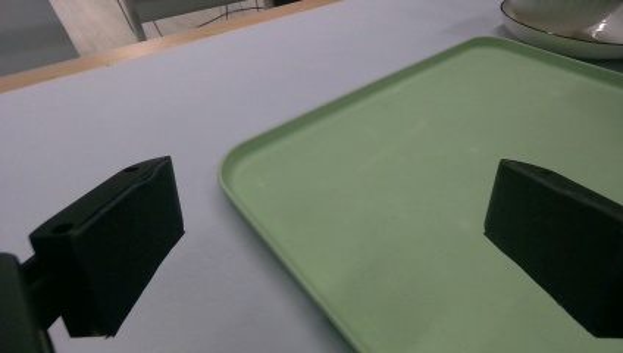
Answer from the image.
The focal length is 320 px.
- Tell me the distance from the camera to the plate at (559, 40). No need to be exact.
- about 13 inches
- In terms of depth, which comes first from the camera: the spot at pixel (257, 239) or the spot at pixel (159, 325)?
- the spot at pixel (159, 325)
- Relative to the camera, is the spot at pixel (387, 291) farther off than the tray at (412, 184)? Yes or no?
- no
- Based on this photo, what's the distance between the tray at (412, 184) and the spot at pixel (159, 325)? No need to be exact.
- about 7 inches
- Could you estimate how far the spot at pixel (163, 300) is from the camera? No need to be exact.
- about 6 inches
